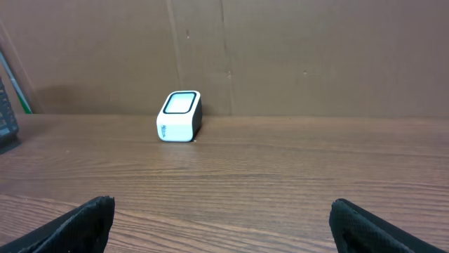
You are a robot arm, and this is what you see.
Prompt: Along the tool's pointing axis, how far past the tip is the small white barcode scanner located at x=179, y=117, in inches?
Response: Close to 16.2 in.

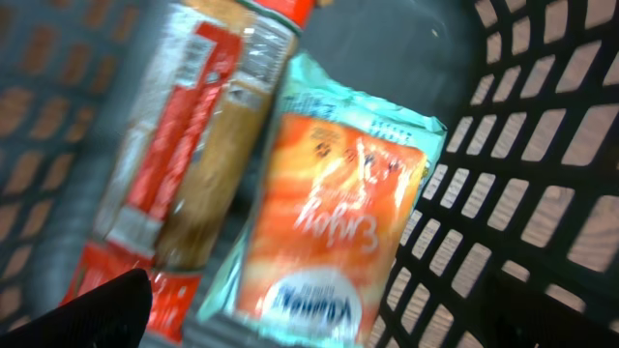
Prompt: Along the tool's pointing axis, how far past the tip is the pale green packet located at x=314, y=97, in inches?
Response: Close to 2.5 in.

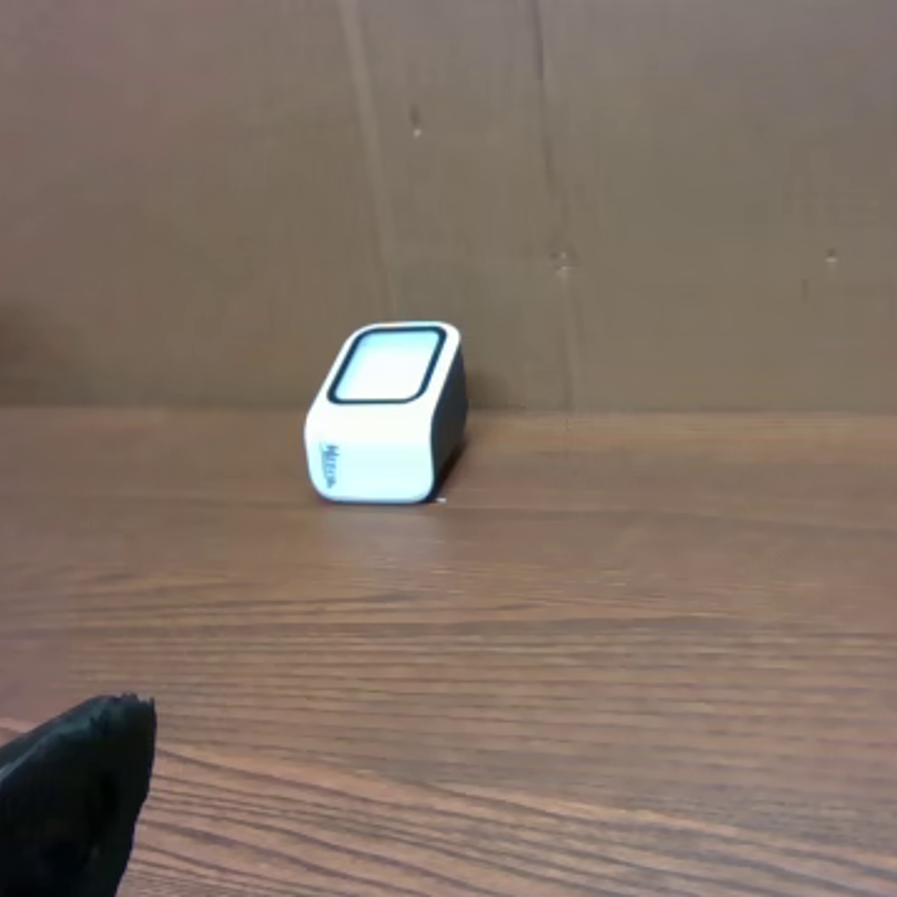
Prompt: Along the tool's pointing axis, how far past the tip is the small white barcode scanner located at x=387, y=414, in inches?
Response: Close to 16.2 in.

